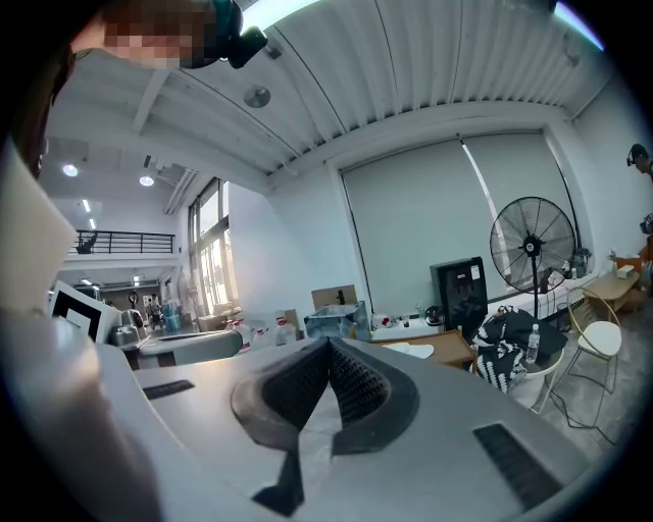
The 3D distance between the table at 453,350 and the white slipper at 412,350 comes to 0.2 m.
The table at 453,350 sits 0.6 m from the camera.
Between the point at 459,251 and the white slipper at 412,350, the one lying at greater depth is the point at 459,251.
Between the point at 362,179 and the point at 292,314, the distance is 2.2 m.
